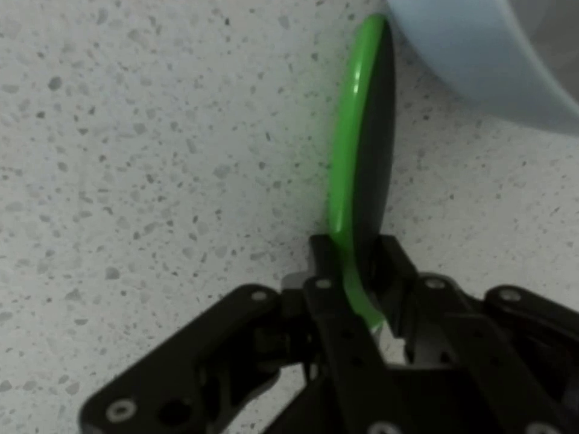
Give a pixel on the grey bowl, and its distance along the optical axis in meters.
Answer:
(484, 79), 0.128 meters

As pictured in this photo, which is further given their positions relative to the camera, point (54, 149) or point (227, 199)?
point (227, 199)

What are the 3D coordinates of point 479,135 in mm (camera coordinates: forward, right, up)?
(186, 78, 34)

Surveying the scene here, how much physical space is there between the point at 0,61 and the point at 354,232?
0.400ft

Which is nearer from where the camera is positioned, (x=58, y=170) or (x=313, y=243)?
(x=58, y=170)

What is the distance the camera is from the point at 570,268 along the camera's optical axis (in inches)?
8.73

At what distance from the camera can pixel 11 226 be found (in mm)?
133

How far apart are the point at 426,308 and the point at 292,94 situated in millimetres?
85

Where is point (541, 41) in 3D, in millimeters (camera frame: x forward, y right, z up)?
(178, 98, 69)

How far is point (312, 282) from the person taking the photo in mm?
129

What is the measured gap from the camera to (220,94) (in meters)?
0.147

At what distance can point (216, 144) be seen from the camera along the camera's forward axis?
15.0cm

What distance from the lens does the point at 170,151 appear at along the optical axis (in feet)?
0.476

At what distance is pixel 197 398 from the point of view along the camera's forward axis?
8.5cm

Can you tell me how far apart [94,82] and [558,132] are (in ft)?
0.465

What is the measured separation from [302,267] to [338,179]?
0.038 metres

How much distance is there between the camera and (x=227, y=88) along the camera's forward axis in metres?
0.147
